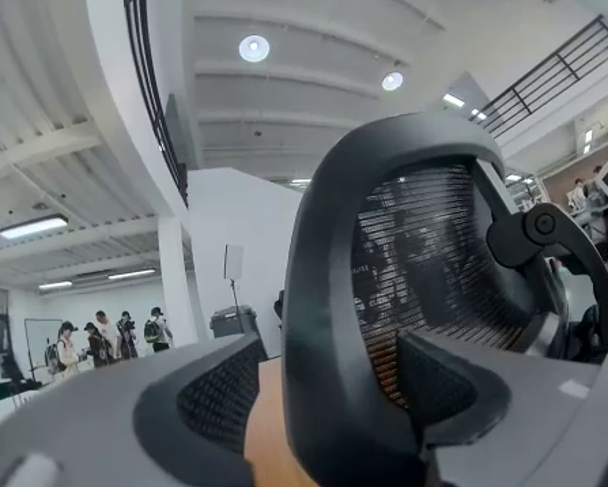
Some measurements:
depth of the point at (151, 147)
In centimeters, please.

157.4 cm

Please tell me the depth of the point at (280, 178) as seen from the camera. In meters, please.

8.130 m

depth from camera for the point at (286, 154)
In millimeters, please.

7061 mm

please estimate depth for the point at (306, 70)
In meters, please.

4.140 m

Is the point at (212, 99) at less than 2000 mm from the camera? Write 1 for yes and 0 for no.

0

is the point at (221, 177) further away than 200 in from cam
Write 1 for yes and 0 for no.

0

